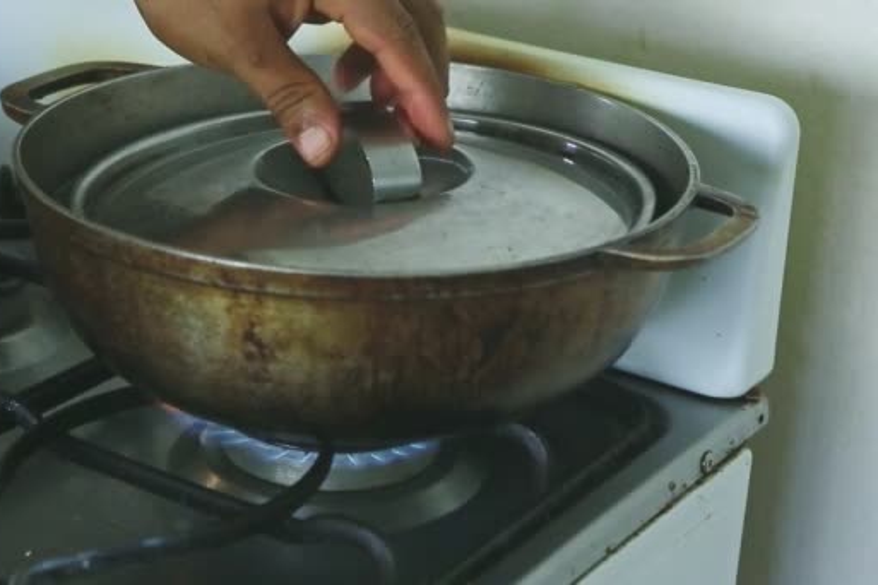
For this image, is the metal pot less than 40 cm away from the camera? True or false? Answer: False.
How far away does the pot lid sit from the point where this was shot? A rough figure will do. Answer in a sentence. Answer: In camera coordinates, the pot lid has a depth of 96 cm.
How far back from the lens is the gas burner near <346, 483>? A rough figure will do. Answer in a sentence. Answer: In this image, the depth of the gas burner near <346, 483> is roughly 100 cm.
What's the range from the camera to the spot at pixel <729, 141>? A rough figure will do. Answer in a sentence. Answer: The range from the camera to the spot at pixel <729, 141> is 105 cm.
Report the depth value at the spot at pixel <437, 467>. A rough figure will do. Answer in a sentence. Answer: The distance between the lens and the spot at pixel <437, 467> is 102 cm.
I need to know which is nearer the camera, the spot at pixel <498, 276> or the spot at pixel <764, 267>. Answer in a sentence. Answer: Out of the spot at pixel <498, 276> and the spot at pixel <764, 267>, closest to the camera is the spot at pixel <498, 276>.
